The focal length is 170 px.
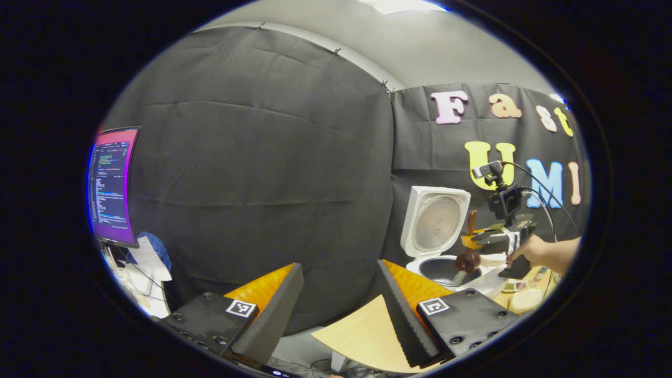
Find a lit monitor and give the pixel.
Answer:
(112, 184)

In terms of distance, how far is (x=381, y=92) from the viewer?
115.6 cm

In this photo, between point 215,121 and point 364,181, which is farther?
point 364,181

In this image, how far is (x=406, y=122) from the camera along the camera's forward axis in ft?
3.738

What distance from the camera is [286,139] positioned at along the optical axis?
2.065ft

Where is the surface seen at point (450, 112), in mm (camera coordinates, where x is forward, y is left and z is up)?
(871, -808, 639)

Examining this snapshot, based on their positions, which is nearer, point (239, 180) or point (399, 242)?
point (239, 180)

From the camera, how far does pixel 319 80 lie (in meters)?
0.721

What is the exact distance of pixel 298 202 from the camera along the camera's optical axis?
69.7 cm

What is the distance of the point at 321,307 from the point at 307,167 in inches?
36.14

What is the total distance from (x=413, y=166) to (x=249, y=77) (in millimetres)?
1117

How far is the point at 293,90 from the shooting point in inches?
24.32

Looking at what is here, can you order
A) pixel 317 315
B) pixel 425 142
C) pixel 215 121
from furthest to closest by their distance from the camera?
pixel 425 142, pixel 317 315, pixel 215 121

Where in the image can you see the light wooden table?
(367,336)

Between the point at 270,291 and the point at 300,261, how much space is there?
691mm

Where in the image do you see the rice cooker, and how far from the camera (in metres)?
[436, 223], 0.477 metres

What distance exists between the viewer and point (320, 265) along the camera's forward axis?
0.784 m

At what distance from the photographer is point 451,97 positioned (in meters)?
0.847

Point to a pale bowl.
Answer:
(525,301)

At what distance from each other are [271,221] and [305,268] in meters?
0.329

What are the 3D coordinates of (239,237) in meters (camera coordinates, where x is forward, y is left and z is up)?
(0.526, 0.361, -0.195)
